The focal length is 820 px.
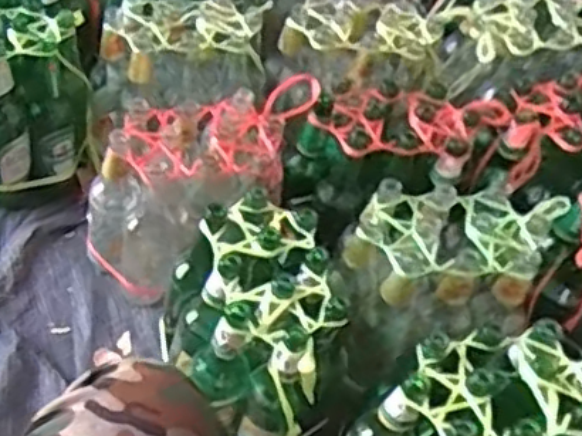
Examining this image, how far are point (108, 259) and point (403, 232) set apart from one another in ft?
1.430

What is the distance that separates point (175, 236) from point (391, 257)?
0.289 meters

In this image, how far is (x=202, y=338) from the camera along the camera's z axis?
987 millimetres

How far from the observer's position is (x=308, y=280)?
98.0 cm

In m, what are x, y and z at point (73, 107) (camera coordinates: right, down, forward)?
(-0.327, -0.167, 1.215)

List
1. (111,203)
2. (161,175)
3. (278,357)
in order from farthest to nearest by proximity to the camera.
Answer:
(111,203) > (161,175) > (278,357)

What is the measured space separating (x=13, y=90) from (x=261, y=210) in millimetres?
439

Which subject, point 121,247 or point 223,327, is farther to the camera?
point 121,247

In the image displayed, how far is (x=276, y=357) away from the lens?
35.88 inches

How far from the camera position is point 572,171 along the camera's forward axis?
128.6cm

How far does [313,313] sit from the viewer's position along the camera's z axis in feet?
3.116

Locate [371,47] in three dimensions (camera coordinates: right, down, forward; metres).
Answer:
(0.113, -0.255, 1.323)

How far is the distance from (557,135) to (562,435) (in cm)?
49.3

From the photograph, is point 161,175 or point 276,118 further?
point 276,118

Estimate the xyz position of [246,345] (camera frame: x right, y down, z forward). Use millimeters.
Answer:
(-52, 147, 944)

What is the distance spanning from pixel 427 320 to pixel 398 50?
1.509 feet

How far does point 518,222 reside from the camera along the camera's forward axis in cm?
111.7

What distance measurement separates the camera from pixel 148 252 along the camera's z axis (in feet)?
3.843

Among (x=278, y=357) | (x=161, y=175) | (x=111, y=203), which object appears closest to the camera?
(x=278, y=357)

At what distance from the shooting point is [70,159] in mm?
1249

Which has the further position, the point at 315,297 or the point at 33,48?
the point at 33,48

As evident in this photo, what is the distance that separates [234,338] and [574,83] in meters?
0.699

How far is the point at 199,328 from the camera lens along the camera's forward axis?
99.0 cm
